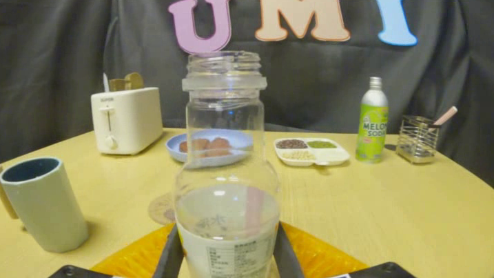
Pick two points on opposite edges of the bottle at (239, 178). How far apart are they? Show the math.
Actual size ≈ 5.2 cm
Edges: (176, 178), (278, 178)
Size in the image = 278 - 176 = 102 px
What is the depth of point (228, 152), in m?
0.103
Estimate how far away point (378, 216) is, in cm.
23.8
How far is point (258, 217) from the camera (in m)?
0.104
